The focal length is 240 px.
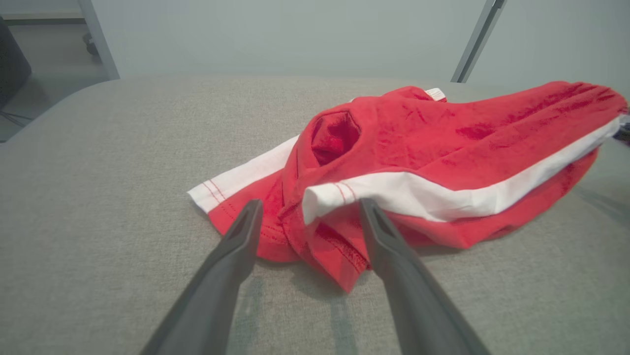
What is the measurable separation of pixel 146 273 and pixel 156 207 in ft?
0.160

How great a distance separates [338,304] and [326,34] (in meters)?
0.610

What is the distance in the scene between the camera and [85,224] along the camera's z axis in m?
0.161

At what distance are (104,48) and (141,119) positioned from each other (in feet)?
1.428

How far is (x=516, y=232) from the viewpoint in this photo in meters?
0.181

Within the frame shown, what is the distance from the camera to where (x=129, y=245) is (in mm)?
152

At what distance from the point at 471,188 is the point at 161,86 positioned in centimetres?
37.0

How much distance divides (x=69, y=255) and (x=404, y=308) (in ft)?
0.640

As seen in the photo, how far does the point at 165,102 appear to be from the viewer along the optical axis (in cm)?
28.3

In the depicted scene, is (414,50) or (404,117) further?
(414,50)

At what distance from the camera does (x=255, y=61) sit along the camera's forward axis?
23.63 inches

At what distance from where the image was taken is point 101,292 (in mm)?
133

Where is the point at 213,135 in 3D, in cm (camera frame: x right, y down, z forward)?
(-9.7, -3.6, 23.7)

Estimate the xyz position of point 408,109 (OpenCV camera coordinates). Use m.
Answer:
(0.080, -0.053, 0.204)

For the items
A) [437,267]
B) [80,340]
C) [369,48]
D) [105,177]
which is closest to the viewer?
[80,340]

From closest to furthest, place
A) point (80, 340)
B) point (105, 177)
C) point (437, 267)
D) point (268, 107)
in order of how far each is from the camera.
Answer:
1. point (80, 340)
2. point (437, 267)
3. point (105, 177)
4. point (268, 107)

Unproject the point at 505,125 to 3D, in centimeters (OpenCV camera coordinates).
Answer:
(17.2, -4.2, 21.2)

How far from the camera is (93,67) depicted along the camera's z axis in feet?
4.753

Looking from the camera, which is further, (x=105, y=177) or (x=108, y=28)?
(x=108, y=28)

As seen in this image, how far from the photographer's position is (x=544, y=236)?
0.182m

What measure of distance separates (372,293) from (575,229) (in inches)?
7.51

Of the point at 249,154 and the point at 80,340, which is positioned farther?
the point at 249,154

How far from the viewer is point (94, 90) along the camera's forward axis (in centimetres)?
30.5
